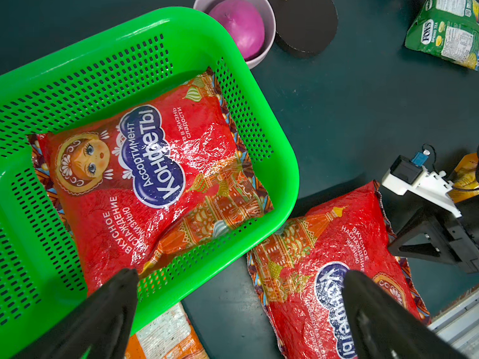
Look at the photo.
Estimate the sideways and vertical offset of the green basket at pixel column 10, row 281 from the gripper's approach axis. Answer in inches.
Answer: 10.5in to the left, 5.5in down
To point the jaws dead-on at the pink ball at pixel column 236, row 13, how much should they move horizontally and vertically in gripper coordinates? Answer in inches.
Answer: 0.2in to the left, 4.8in up
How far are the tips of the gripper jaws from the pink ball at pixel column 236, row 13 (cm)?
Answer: 29.1cm
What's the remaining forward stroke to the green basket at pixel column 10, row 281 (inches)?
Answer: 4.0in
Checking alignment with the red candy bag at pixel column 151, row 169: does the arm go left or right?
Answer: Left
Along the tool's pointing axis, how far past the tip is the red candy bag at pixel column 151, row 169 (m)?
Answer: 0.159m
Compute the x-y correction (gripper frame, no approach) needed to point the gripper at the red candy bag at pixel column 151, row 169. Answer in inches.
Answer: 4.1in to the left, 1.3in down
